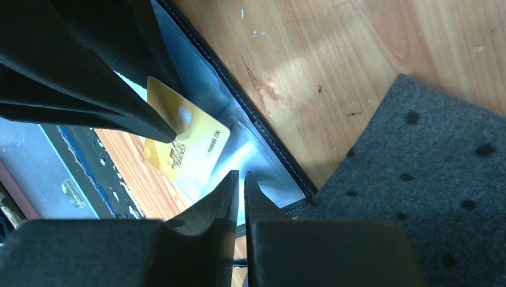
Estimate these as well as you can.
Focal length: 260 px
1. can u tell if the gold card is left or right of gripper
left
2. Where along the depth axis is the gold card, counting from the camera? I need it in cm.
16.5
